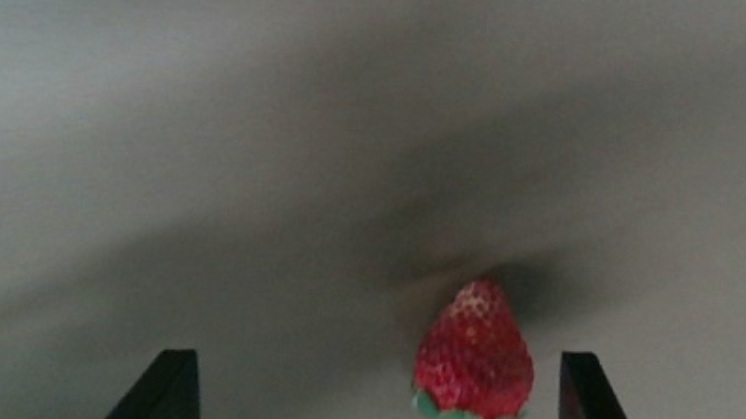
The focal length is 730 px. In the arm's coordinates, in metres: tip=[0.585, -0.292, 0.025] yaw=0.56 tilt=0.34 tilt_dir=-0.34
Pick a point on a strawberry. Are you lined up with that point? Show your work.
Strawberry: pixel (470, 384)
Going straight down, the gripper lands at: (361, 301)
Offset right in the picture ≈ 0.022 m
Offset up in the picture ≈ -0.008 m
Picture right, in the arm's axes = (cos(yaw), sin(yaw)) = (cos(0.56), sin(0.56)) = (0.847, 0.531)
Picture up, in the arm's axes = (-sin(yaw), cos(yaw)) = (-0.531, 0.847)
Move = offset right × picture right + offset up × picture up = 0.022 × (0.847, 0.531) + (-0.008) × (-0.531, 0.847) = (0.023, 0.005) m
Target = tip + move = (0.585, -0.292) + (0.023, 0.005) = (0.608, -0.287) m
Length of the move = √(0.023² + 0.005²) = 0.024 m
Lined up (within 0.02 m)? 0.024 ≥ 0.02, so no
